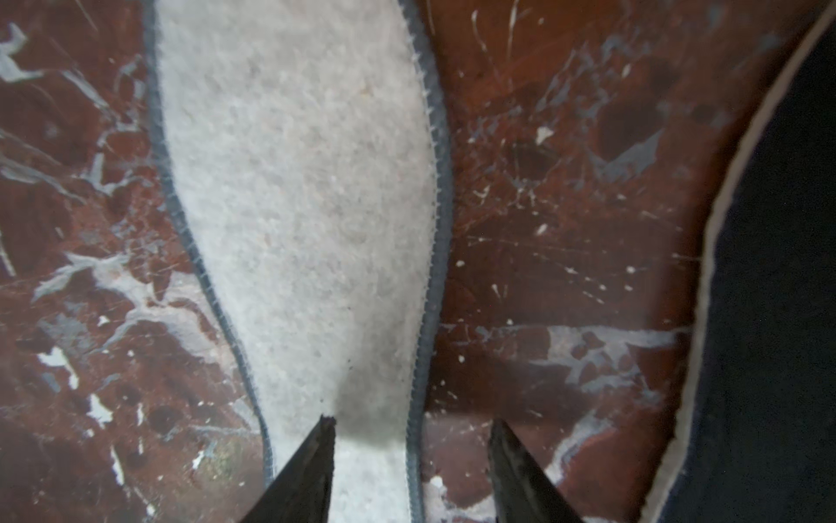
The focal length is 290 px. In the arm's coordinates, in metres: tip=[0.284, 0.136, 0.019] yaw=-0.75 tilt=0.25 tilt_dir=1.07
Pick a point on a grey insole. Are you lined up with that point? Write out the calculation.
Grey insole: pixel (307, 203)
Spot straight below the gripper: (411, 408)
Gap right in the picture ≈ -0.032 m
Gap up in the picture ≈ 0.067 m
Picture right, in the arm's axes = (cos(yaw), sin(yaw)) = (cos(-0.75), sin(-0.75)) = (0.732, -0.682)
Picture up, in the arm's axes = (-sin(yaw), cos(yaw)) = (0.682, 0.732)
Move = gap right * picture right + gap up * picture up = -0.032 * (0.732, -0.682) + 0.067 * (0.682, 0.732) = (0.022, 0.071) m
Goal = tip + move = (0.284, 0.136) + (0.022, 0.071) = (0.306, 0.207) m
Length of the move = sqrt(0.022^2 + 0.071^2) = 0.074 m
Lined up (within 0.02 m)? 0.074 >= 0.02, so no
